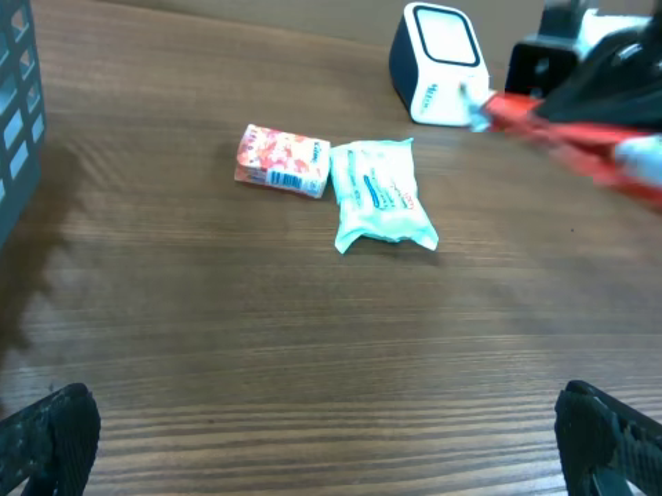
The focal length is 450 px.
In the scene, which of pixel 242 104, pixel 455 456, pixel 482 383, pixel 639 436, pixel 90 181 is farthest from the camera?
pixel 242 104

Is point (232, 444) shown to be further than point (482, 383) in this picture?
No

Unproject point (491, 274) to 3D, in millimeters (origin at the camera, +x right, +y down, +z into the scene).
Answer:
(133, 22, 371)

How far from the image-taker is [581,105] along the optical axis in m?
0.20

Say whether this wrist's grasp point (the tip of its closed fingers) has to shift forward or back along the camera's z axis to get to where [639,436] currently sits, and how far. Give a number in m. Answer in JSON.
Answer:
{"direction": "back", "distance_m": 0.024}

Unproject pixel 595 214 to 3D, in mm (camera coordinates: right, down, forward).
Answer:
(276, -35, 466)

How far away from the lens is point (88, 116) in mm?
384

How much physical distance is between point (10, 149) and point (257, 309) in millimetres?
173

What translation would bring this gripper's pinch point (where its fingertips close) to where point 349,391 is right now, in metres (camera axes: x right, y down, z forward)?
(0.013, 0.054, 0.179)

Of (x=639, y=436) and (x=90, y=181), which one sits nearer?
(x=639, y=436)

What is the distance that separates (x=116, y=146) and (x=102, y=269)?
128 millimetres

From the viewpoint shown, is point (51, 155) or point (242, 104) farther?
point (242, 104)

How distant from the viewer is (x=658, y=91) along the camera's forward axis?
0.620 ft

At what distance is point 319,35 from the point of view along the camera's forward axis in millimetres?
596

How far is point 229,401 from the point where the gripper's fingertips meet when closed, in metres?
0.17

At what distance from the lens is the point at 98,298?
275 mm

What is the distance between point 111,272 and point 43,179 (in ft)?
0.34

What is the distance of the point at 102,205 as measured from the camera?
0.32 m

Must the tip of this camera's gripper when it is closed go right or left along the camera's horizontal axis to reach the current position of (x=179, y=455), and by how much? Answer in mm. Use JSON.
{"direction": "left", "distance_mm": 76}

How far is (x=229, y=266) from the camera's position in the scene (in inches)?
12.36

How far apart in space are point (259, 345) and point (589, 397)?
8.65 inches

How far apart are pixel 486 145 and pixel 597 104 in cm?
32.0

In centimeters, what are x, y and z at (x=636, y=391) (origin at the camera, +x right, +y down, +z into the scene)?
(22.5, 10.6, 32.6)

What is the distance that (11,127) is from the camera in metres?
0.25

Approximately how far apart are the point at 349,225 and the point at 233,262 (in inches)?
3.65

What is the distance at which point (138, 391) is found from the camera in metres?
0.24

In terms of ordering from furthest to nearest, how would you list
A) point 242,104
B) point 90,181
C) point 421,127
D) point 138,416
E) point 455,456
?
point 421,127
point 242,104
point 90,181
point 455,456
point 138,416
